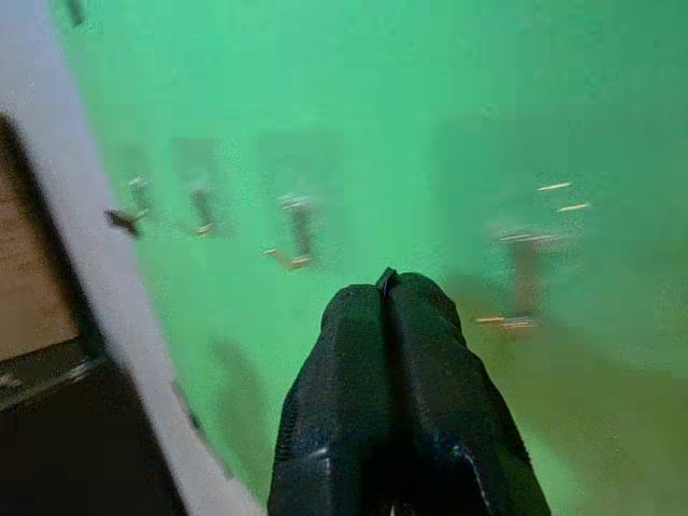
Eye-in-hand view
What depth would a depth sensor at the camera report for the spot at pixel column 440, row 256? -> About 12.3 centimetres.
How far is the spot at pixel column 651, row 488 to the spot at pixel column 599, row 278? -> About 5.2 centimetres.
i need the depth for the spot at pixel column 599, row 278 -> About 9.4 centimetres.
Find the distance between the spot at pixel column 108, row 339 and the spot at pixel column 488, row 183. -> About 91.5 centimetres.
The spot at pixel column 108, row 339 is further than the spot at pixel column 651, row 488 by how much? -> About 75.1 centimetres.
What's the distance to the spot at pixel column 488, row 183 from the camera position? -> About 10.5 centimetres.
Estimate the real-world distance between the spot at pixel column 440, row 256 and the spot at pixel column 529, row 302. -> About 2.7 centimetres.
